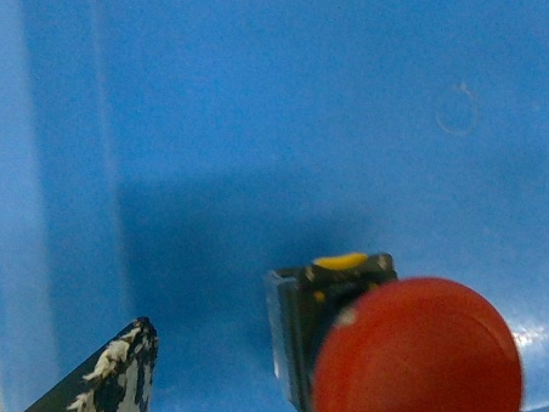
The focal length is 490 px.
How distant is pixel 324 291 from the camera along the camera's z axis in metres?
0.105

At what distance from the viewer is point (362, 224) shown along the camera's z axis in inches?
5.99

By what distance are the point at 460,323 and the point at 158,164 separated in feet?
0.324

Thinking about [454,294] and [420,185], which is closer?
[454,294]

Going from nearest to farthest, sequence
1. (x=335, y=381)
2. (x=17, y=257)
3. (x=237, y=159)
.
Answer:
(x=335, y=381) < (x=17, y=257) < (x=237, y=159)

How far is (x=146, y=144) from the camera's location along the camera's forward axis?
0.146 metres

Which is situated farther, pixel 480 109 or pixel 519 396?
pixel 480 109

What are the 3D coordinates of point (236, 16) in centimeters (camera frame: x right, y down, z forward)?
(-1.1, -5.8, 15.3)

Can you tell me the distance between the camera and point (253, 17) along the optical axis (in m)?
0.154

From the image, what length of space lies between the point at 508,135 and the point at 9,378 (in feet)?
0.538

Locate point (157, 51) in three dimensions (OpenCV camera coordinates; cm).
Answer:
(-3.4, -4.5, 14.9)

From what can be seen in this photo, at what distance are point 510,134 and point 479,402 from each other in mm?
117

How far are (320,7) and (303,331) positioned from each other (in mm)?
105

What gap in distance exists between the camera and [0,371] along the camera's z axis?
4.74 inches

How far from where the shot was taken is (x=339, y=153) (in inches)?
6.05

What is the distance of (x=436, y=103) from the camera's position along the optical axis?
0.528 ft

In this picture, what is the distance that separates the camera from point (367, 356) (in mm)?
74

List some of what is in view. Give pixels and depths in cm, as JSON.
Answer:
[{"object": "red button", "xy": [417, 402], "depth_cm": 7.4}]
